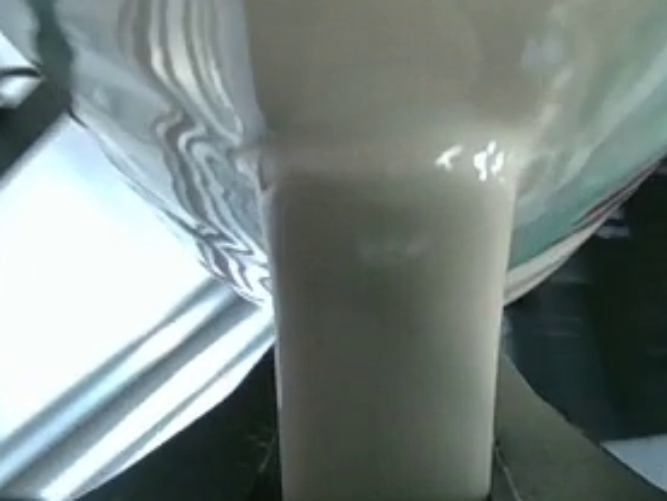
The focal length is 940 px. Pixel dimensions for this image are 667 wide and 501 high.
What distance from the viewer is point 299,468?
0.284 feet

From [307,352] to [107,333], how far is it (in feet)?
1.171

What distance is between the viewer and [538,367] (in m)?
0.219

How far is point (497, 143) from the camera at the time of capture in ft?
0.266

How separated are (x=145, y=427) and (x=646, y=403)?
0.279 metres

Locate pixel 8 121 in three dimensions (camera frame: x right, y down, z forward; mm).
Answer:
(-121, -48, 354)

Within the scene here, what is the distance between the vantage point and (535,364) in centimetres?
21.9

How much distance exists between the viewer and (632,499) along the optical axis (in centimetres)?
7.7

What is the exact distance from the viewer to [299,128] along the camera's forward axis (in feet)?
0.258

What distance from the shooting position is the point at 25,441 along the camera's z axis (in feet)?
1.332

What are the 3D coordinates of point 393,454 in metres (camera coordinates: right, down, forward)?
(0.005, 0.018, 0.085)

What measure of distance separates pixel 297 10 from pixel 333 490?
0.141 ft

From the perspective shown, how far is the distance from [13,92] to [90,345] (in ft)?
0.387

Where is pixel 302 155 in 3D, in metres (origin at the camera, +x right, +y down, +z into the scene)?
(-0.003, -0.008, 0.079)

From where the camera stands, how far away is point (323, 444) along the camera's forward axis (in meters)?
0.086

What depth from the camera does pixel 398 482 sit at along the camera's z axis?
3.37 inches

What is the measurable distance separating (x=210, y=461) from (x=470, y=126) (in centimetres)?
4.0
